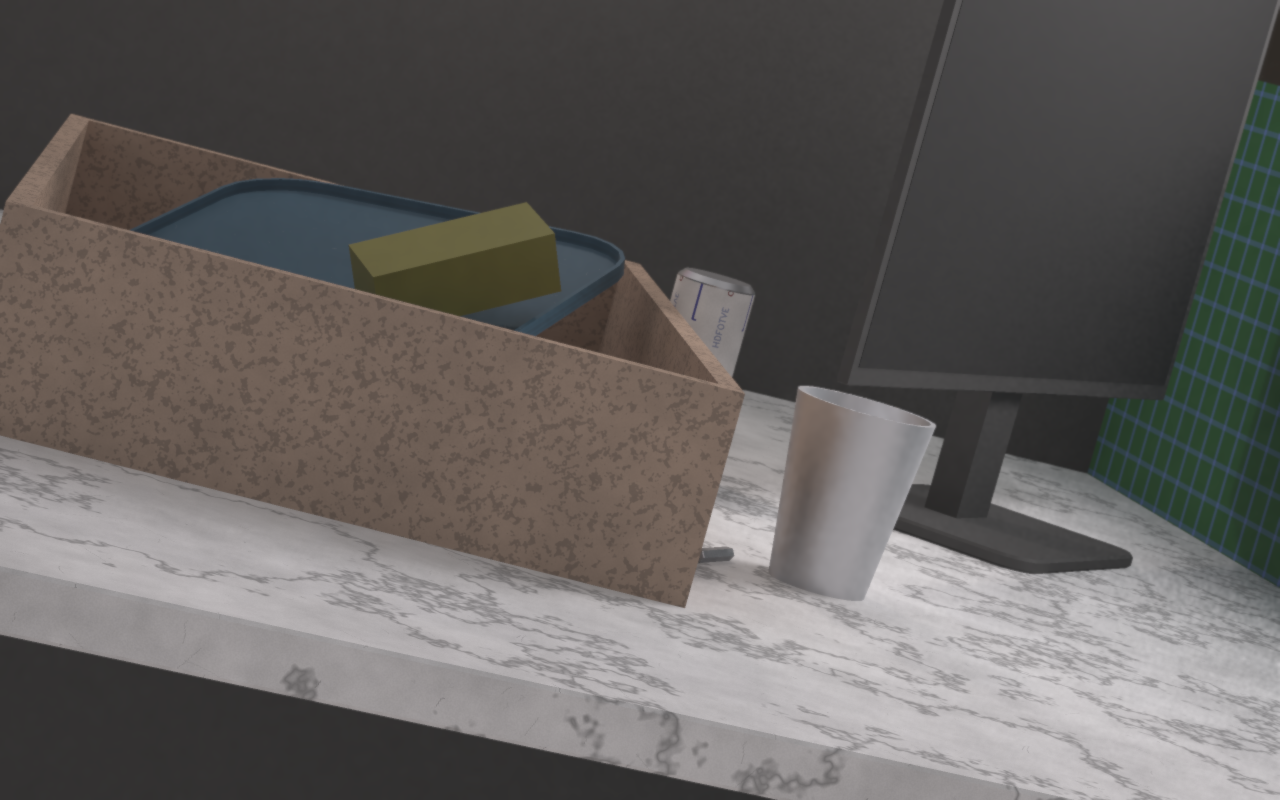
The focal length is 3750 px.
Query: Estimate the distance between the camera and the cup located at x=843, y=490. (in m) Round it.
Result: 2.2
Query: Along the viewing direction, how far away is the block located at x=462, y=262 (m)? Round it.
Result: 2.2
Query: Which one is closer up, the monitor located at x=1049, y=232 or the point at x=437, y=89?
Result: monitor located at x=1049, y=232
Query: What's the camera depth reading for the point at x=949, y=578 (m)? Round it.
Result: 2.4
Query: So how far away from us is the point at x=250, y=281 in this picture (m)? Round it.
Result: 2.0
